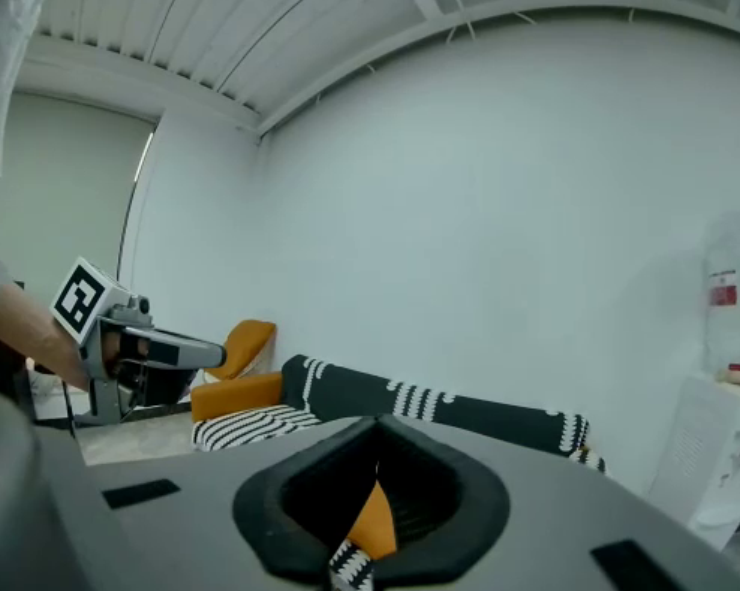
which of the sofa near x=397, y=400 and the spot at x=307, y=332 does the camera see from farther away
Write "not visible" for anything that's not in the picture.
The spot at x=307, y=332.
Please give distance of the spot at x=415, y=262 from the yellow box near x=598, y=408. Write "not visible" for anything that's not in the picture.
not visible
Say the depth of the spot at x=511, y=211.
77 centimetres.
